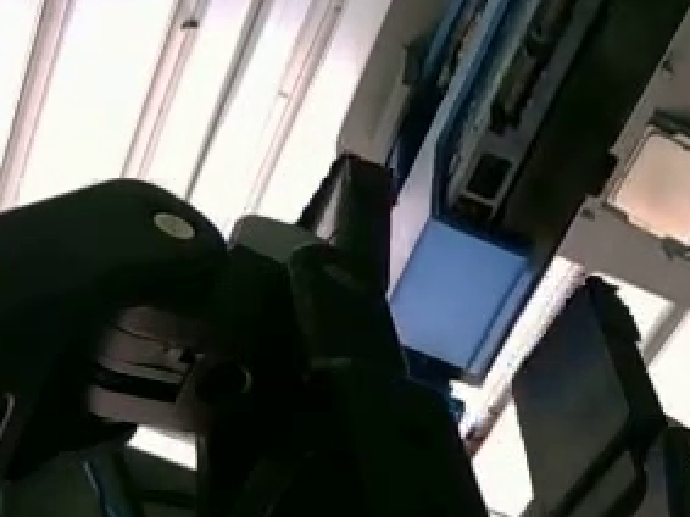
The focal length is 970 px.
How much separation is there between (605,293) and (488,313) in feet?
0.095

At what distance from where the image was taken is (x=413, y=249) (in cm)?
17.4

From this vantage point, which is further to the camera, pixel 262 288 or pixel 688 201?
pixel 688 201

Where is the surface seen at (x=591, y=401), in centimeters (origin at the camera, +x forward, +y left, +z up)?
(13.6, -3.6, -2.1)

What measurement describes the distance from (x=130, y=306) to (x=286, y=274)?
0.023 metres

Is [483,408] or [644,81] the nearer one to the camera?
[644,81]

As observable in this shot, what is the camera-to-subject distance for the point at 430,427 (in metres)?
0.093

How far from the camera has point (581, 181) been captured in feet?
0.552

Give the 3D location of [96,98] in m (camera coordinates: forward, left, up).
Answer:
(0.338, 0.084, 0.054)

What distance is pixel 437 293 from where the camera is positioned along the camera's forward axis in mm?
176

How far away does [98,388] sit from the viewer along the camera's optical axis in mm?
105

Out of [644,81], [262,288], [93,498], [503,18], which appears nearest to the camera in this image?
[262,288]

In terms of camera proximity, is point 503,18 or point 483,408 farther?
point 483,408

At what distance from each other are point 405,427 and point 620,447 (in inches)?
1.84

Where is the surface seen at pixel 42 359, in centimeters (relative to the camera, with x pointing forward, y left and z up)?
(9.1, 2.8, -1.0)

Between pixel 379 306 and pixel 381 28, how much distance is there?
0.210 meters

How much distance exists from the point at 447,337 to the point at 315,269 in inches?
2.70

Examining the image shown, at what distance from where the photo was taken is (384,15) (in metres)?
0.312

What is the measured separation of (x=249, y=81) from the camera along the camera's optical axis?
33.0 centimetres

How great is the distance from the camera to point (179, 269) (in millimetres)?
106

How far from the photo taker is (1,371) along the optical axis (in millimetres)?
86

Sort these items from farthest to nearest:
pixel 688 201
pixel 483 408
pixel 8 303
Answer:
pixel 483 408 → pixel 688 201 → pixel 8 303

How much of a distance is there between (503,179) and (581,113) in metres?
0.017
